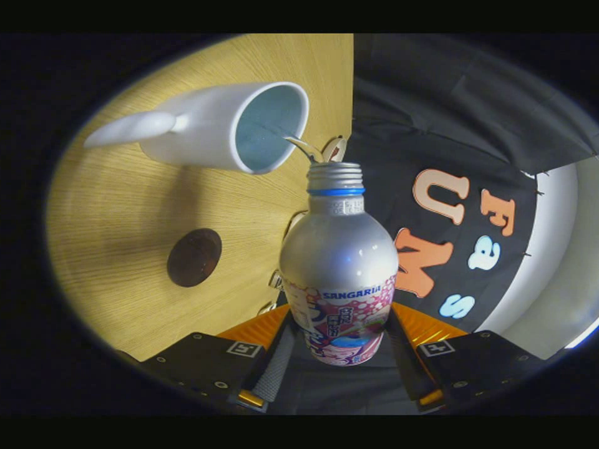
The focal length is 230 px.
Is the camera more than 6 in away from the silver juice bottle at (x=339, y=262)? No
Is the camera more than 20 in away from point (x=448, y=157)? Yes
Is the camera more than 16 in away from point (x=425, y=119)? Yes
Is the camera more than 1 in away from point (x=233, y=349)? Yes
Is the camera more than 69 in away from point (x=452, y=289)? No
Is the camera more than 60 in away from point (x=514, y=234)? No
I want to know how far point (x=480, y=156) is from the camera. I'd estimate 35 in.
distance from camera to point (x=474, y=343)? It's roughly 2 in from the lens.
